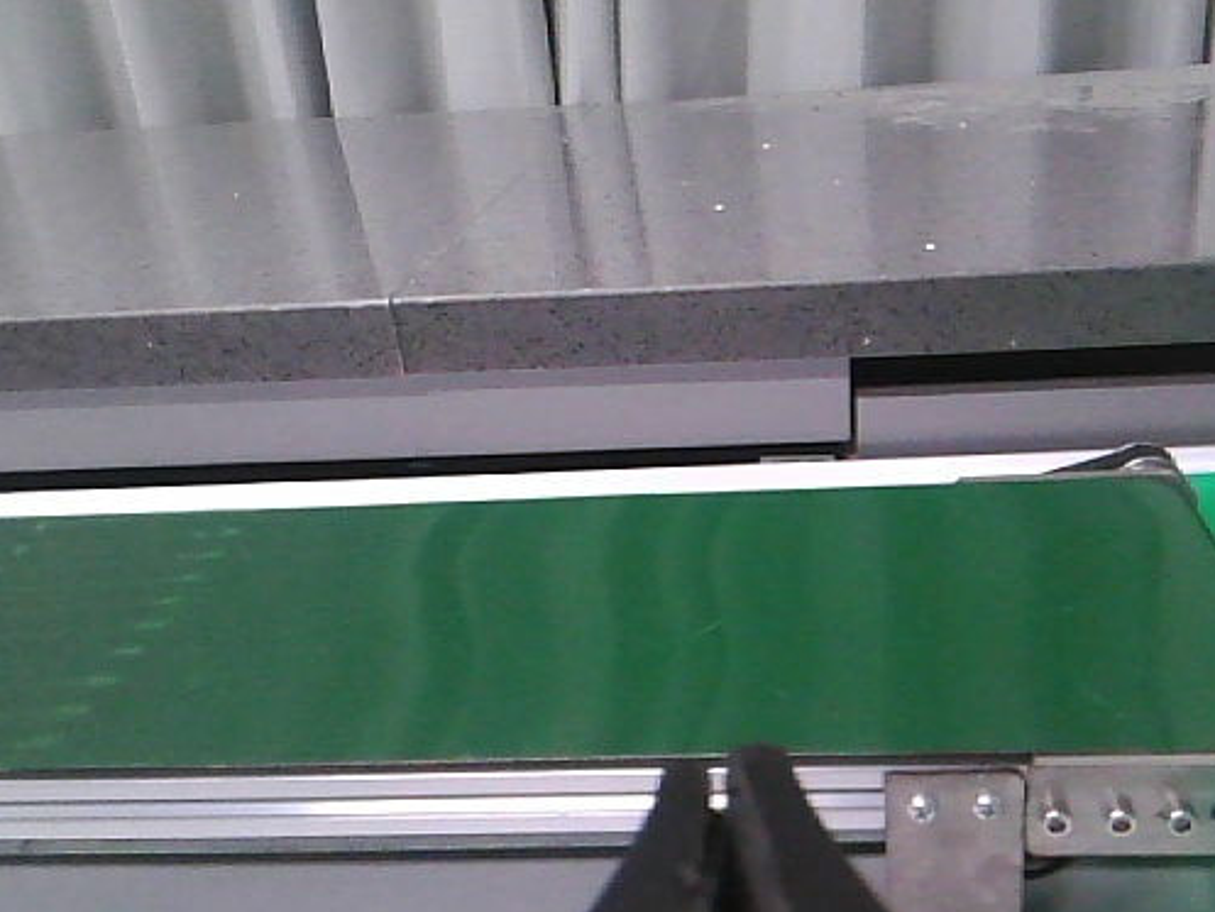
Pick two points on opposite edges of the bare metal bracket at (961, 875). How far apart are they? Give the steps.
Real size ≈ 3.3 cm
Edge pixels: (888, 875), (1023, 875)
Apparent size = 1023 - 888 = 135 px
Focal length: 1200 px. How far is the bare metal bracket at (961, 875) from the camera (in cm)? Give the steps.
Depth = focal length * real size / apparent size = 1200 * 3.3 / 135 = 29.3 cm
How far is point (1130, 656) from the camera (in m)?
0.327
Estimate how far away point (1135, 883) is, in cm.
34.7
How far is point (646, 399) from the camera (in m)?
0.610
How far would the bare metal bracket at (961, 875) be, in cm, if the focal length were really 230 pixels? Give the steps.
Depth = focal length * real size / apparent size = 230 * 3.3 / 135 = 5.6 cm
